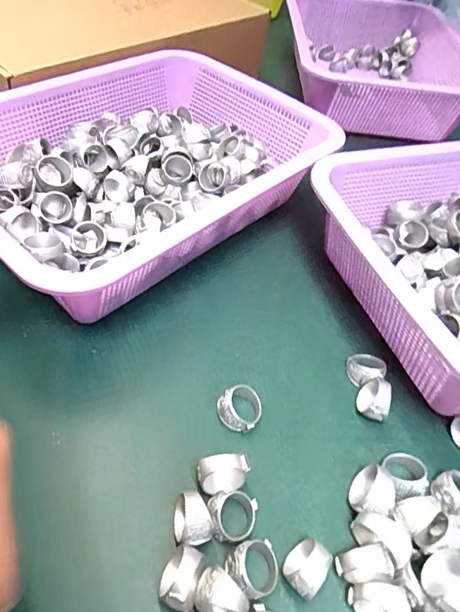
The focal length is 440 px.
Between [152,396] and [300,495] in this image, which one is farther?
[152,396]

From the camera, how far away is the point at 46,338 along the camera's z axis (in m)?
0.306

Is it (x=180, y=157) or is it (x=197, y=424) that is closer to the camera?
(x=197, y=424)

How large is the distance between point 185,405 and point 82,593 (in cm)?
11.3

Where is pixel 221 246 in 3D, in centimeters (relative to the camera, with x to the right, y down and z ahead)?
(-0.9, -5.3, 38.6)

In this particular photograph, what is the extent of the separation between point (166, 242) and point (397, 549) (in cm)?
20.3

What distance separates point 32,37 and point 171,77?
1.157 ft

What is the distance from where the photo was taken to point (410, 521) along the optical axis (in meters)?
0.252

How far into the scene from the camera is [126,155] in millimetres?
368

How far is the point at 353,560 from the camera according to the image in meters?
0.236

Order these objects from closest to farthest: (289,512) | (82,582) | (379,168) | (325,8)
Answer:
1. (82,582)
2. (289,512)
3. (379,168)
4. (325,8)

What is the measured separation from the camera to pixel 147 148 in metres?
0.400

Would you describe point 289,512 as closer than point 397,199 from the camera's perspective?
Yes

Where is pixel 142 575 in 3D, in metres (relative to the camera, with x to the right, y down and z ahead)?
(-0.045, 0.135, 0.230)

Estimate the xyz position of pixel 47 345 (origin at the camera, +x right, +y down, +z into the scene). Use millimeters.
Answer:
(-129, 28, 304)

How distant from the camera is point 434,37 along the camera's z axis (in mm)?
630

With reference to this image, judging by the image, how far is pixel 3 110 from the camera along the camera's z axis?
34.2 centimetres

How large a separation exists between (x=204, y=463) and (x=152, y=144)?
28.7cm

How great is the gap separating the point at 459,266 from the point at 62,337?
0.304 meters

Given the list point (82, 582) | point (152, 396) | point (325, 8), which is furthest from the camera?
point (325, 8)

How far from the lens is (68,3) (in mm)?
591

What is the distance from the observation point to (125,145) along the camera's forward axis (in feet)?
1.206

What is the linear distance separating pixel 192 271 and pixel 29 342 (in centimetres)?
13.7
